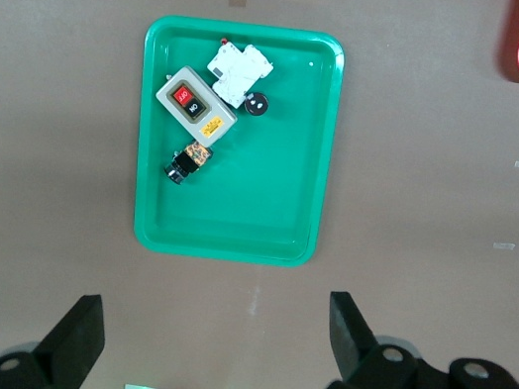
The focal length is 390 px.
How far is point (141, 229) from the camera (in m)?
0.56
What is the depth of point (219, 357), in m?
0.63
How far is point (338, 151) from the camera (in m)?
0.55
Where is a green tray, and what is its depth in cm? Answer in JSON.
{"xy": [250, 208], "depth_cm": 57.2}
